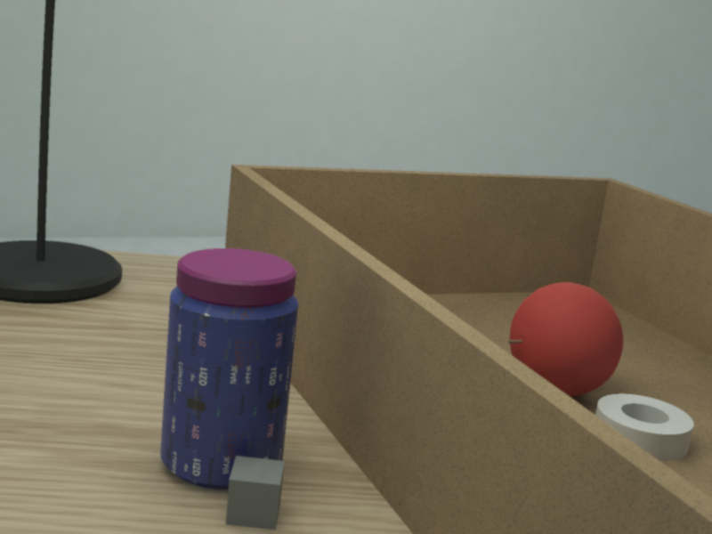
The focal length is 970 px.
(1) Where along the depth axis is the jar at pixel column 227, row 362, counting from the camera?
Solution: Roughly 511 mm.
(2) Tell me the distance from the viewpoint to the cube at pixel column 254, row 492.
Solution: Roughly 499 mm.
(3) Taking 210 mm as the threshold, is pixel column 125, row 487 beyond it from the camera?
Solution: Yep.
(4) What's the camera depth reading for pixel column 670, row 303?
Solution: Roughly 891 mm.
(5) Tell which is farther away: pixel column 575, row 531 or pixel column 287, row 386.
Solution: Pixel column 287, row 386.
(6) Can you tell if pixel column 186, row 285 is more than 300 mm away from the camera?
Solution: Yep.
(7) So how far away from us is pixel column 239, row 267 in this picture?
Solution: Roughly 526 mm.
